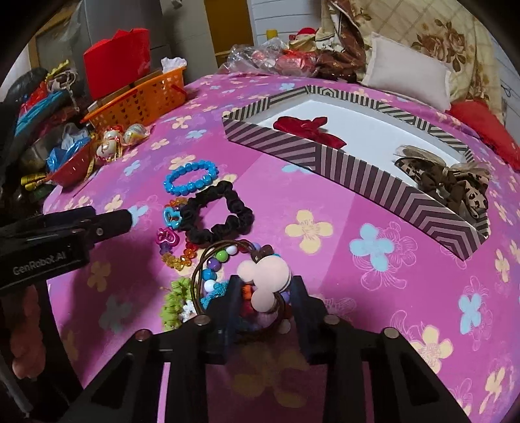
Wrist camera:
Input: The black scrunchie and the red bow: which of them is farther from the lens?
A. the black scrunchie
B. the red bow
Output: B
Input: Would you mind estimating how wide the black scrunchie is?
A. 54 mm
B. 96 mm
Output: A
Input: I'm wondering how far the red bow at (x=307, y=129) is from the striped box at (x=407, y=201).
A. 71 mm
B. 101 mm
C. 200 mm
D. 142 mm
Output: D
